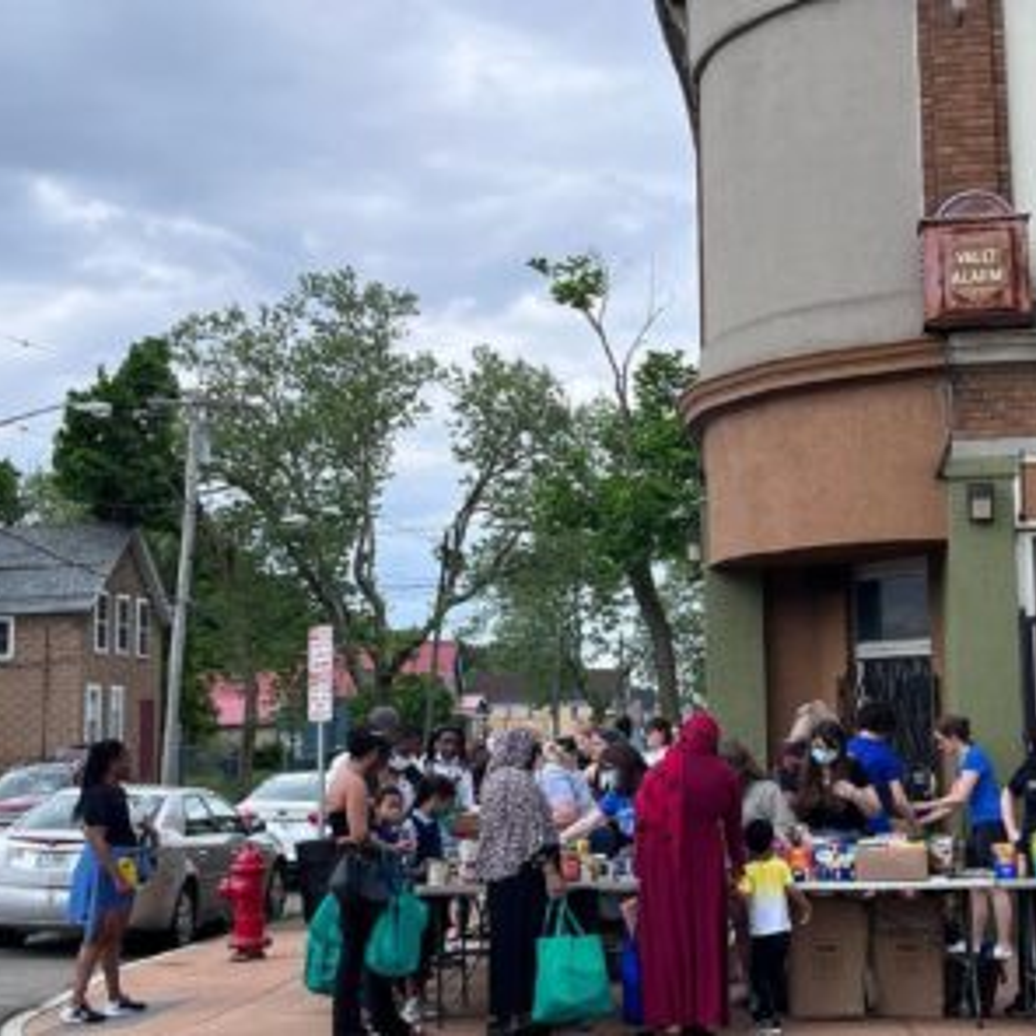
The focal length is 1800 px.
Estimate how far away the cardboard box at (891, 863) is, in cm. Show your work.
Edge pixels: (854, 862), (929, 862)
Real span: about 42.6 cm
Span in the image = 929 - 854 = 75 px
Distance from the camera = focal length * real span / span in the image = 1800 * 42.6 / 75 = 1022.4 cm
